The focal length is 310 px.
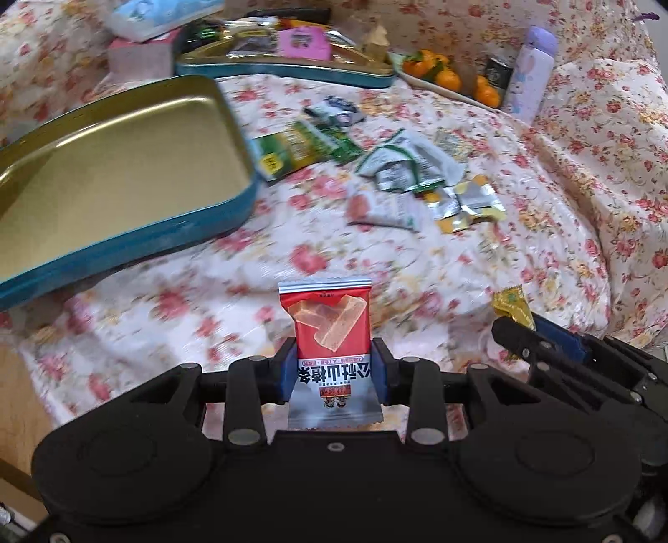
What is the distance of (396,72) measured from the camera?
0.378m

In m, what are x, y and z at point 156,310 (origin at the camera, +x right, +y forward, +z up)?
(-0.128, 0.193, -0.027)

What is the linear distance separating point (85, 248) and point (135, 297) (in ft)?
0.183

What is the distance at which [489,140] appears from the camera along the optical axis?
0.357 m

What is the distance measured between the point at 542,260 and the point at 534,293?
0.057m

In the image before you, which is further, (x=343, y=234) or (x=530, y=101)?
(x=530, y=101)

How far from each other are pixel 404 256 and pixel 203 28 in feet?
1.307

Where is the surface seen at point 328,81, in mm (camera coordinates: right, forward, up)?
(-11, 343, 242)

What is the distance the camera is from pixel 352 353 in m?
0.141

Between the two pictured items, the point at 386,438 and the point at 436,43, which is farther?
the point at 436,43

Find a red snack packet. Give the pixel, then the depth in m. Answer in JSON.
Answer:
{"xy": [330, 334], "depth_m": 0.144}

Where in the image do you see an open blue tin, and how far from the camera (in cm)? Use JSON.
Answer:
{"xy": [125, 176], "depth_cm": 21.9}

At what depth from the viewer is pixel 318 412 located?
13.2 centimetres

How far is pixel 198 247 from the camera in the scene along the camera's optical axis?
200 millimetres

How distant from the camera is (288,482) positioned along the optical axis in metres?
0.048

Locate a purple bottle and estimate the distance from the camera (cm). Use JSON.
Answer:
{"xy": [530, 71], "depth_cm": 35.1}

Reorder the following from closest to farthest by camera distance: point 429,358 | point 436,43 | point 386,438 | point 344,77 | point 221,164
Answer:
point 386,438 < point 429,358 < point 221,164 < point 344,77 < point 436,43

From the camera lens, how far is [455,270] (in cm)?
23.3

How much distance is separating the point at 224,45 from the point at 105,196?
258 millimetres

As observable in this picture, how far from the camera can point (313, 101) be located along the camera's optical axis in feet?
1.043

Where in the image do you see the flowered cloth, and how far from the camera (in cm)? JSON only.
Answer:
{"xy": [564, 188], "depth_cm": 35.6}
